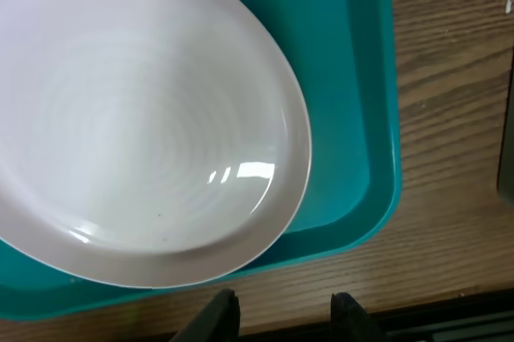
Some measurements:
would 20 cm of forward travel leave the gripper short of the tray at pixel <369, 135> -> no
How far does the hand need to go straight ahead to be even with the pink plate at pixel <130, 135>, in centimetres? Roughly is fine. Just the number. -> 10
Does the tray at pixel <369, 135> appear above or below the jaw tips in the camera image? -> above
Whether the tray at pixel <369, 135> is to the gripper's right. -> yes
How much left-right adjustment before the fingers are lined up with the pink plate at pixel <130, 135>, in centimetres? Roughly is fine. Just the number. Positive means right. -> -8
